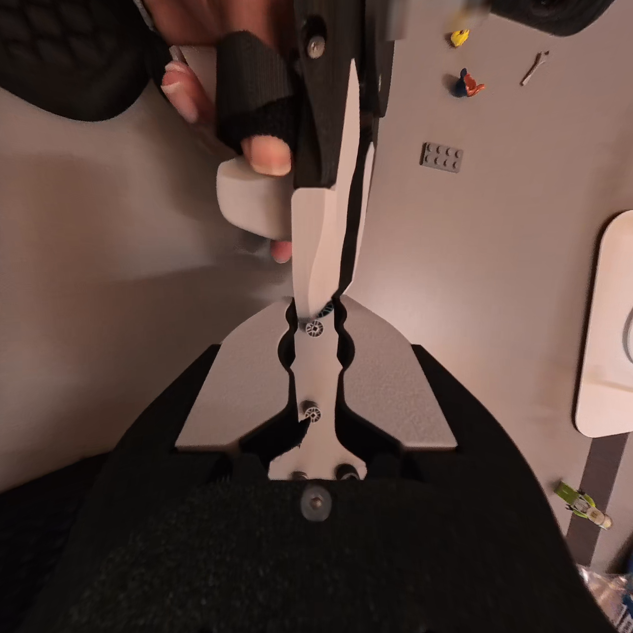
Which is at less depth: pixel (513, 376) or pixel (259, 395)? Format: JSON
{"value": "pixel (259, 395)"}
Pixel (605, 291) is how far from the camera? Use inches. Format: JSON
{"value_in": 9.8}
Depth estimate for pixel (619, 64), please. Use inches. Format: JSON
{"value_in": 8.6}
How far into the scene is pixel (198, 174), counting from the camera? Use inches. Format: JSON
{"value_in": 7.3}
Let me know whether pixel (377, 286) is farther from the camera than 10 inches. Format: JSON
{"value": false}
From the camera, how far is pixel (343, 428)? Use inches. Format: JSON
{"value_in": 3.0}
